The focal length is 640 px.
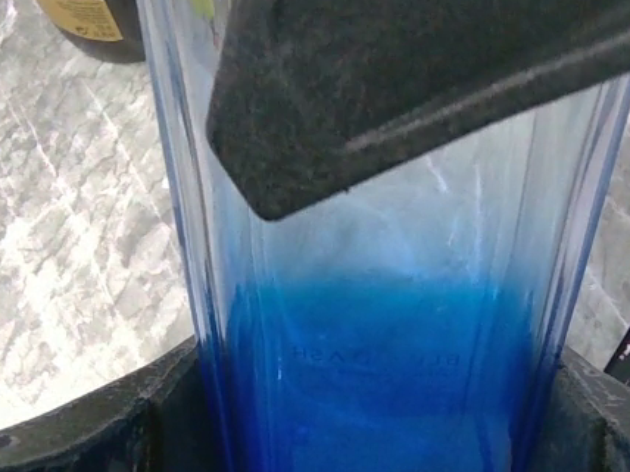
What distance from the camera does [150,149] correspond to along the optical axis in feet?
1.094

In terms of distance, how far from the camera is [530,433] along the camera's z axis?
0.113m

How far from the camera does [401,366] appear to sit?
10.7 centimetres

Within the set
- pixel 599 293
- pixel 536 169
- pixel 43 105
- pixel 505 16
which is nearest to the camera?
pixel 505 16

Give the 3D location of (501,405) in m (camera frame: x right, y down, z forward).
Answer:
(0.033, 0.030, 0.107)

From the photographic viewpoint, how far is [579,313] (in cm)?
29.0

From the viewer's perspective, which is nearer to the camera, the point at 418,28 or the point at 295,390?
the point at 418,28

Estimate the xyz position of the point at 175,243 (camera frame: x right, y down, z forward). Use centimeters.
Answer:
(-6.4, 0.4, 31.3)

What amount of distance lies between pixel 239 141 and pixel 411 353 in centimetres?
5.1

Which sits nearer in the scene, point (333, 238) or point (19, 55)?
point (333, 238)

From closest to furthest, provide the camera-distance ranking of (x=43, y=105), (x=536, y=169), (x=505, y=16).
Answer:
(x=505, y=16), (x=536, y=169), (x=43, y=105)

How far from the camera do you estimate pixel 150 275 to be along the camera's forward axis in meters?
0.309

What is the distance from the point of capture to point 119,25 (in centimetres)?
32.0

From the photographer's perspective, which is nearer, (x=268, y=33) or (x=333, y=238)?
(x=268, y=33)

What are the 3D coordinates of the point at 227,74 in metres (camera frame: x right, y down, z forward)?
(-0.008, -0.016, 0.066)

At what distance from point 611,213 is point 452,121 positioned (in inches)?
11.19

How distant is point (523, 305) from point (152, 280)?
233 millimetres

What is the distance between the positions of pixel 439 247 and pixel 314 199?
3.4 centimetres

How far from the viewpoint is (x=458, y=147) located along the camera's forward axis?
91 millimetres

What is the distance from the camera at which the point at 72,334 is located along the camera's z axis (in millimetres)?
300

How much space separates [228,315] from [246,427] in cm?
2.3

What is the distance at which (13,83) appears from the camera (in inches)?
13.83

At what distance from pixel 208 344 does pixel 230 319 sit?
1.1cm
